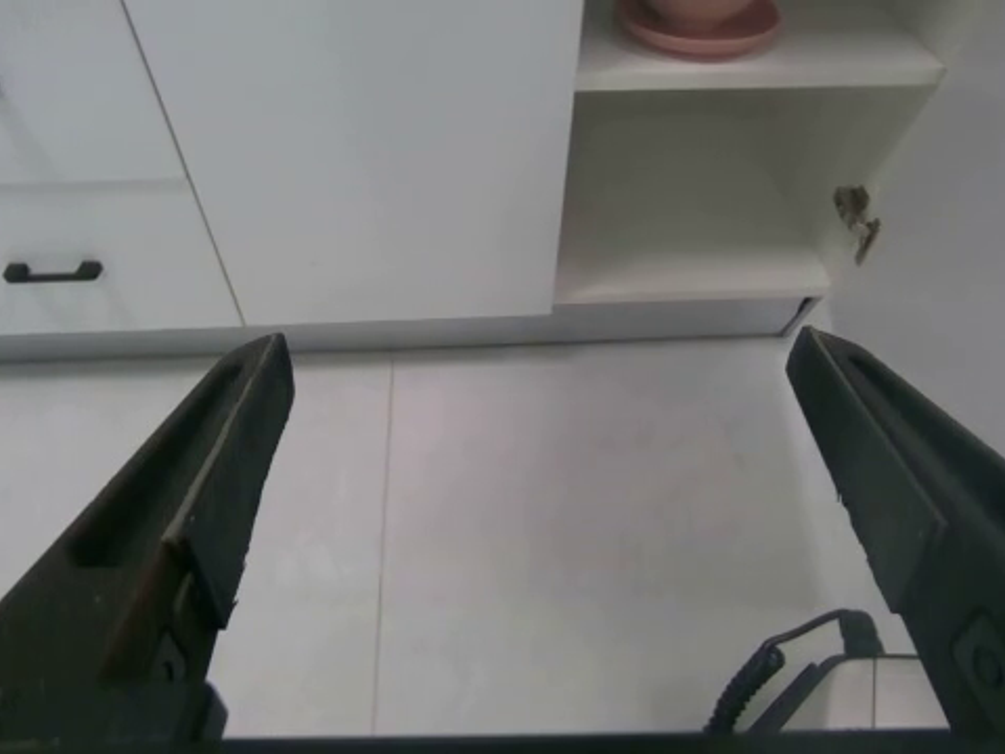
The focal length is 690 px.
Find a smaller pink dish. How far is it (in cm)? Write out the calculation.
Position in the image: (740, 34)
Edges: (627, 30), (777, 30)
Size in the image = 777 - 627 = 150 px
Physical size ≈ 15.3 cm
Distance = focal length · physical size / size in the image = 690 · 15.3 / 150 = 70.4 cm
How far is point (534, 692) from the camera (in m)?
0.707
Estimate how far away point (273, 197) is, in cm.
72.9
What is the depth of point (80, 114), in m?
0.640
